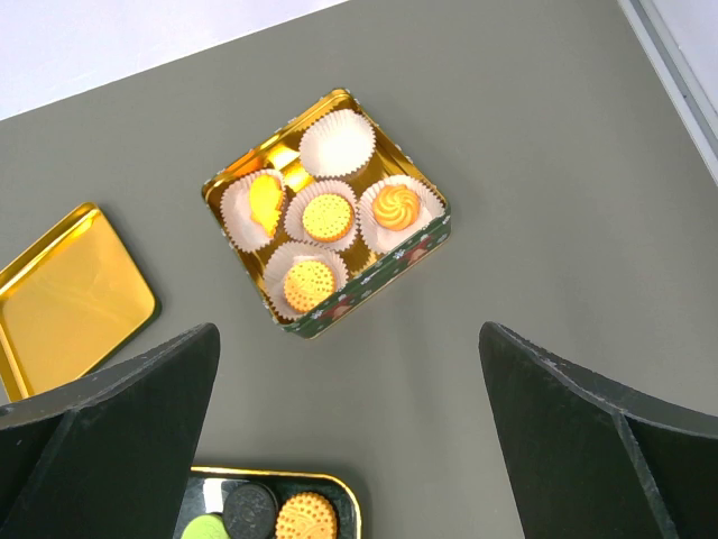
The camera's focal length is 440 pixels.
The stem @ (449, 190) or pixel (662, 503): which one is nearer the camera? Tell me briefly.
I can't tell, because I don't see any stem.
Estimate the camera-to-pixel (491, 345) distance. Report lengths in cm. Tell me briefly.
13.7 centimetres or so.
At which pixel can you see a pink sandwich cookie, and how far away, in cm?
There isn't a pink sandwich cookie in this view.
